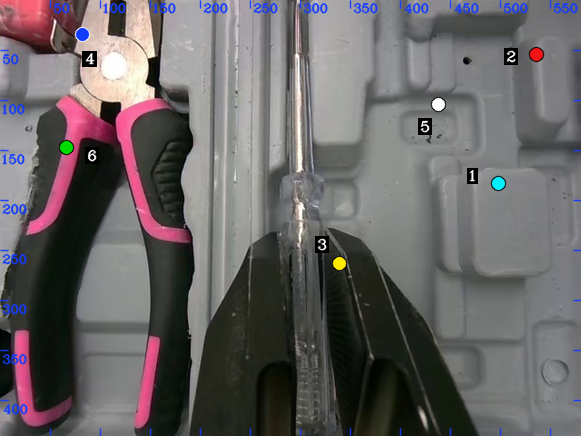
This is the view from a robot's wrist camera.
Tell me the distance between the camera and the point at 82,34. 11.4 cm
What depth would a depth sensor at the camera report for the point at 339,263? 8.1 cm
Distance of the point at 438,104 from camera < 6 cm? No
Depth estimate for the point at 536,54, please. 10.1 cm
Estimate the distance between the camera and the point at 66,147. 11.0 cm
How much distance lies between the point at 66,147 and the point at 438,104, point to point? 11.4 cm
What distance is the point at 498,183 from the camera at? 9.5 cm
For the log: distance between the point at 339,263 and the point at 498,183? 5.1 cm
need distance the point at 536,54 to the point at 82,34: 13.9 cm
